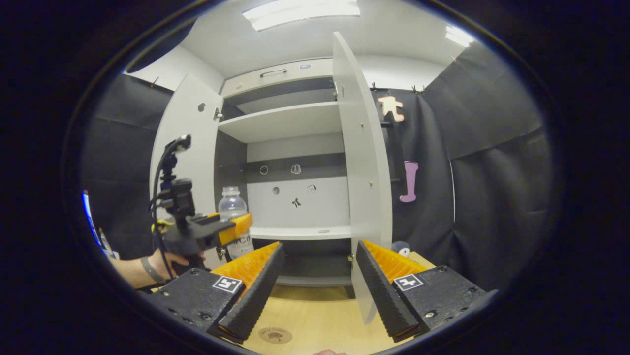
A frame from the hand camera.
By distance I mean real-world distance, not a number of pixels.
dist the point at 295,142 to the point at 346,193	37.0 centimeters.
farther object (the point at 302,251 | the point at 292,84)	The point at 302,251.
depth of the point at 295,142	74.3 centimeters.
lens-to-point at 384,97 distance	91.1 centimeters.
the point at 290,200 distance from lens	75.4 centimeters.
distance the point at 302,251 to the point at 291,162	52.7 centimeters.
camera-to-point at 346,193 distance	72.2 centimeters.
